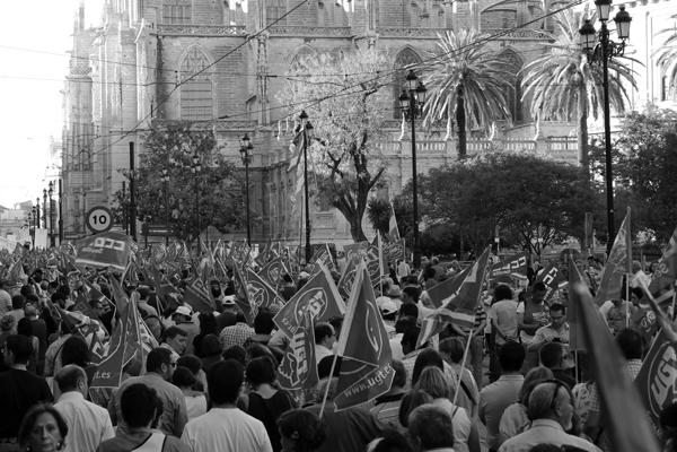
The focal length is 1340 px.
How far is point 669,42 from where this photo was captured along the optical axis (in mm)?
53625

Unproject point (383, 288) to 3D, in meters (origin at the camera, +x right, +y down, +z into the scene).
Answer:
(0.62, 0.87, 18.67)

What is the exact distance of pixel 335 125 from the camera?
2458 inches

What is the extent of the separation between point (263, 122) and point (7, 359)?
71.5 m

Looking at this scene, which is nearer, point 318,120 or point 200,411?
point 200,411

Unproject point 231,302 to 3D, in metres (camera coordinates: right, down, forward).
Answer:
(-1.21, 0.86, 15.18)

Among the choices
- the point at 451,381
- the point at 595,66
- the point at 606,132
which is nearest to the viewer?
the point at 451,381

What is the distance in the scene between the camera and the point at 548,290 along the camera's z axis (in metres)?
16.7

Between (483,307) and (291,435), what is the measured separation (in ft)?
34.4

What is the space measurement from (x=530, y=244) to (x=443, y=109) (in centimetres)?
1484

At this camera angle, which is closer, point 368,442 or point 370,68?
point 368,442

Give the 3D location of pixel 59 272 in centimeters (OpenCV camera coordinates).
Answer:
(-695, 117, 3338)

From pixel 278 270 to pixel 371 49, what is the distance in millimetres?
49711

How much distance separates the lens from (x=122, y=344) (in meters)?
9.46

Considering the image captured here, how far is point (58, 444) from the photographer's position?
19.4ft

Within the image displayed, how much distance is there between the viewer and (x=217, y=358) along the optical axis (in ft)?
33.5

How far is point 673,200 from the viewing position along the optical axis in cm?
4247

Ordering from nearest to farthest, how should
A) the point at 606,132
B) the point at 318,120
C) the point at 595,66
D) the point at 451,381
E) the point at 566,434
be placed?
1. the point at 566,434
2. the point at 451,381
3. the point at 606,132
4. the point at 595,66
5. the point at 318,120

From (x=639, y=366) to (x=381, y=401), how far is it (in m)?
1.70

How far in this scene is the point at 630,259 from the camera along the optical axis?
13.2 m

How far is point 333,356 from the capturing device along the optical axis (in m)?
8.05

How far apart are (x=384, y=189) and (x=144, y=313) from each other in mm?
52966

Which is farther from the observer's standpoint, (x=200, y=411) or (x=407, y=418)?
(x=200, y=411)
